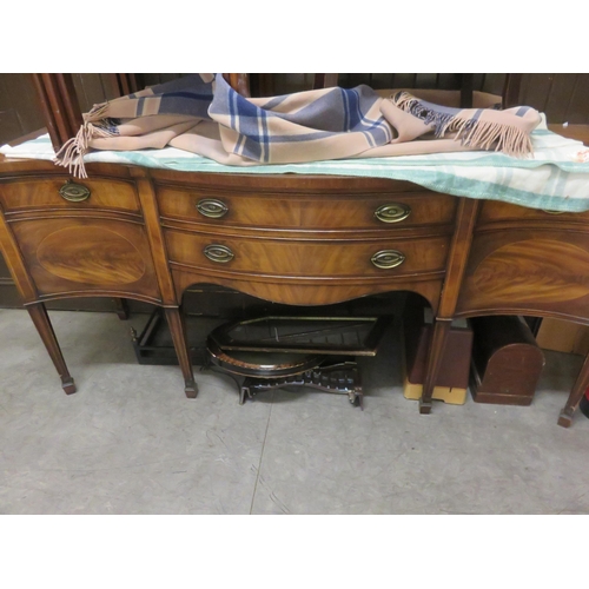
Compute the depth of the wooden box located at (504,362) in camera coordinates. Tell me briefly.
Roughly 6.4 feet.
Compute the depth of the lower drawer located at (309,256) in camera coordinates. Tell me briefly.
Roughly 5.4 feet.
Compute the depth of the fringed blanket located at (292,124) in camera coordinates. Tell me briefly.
Roughly 4.9 feet.
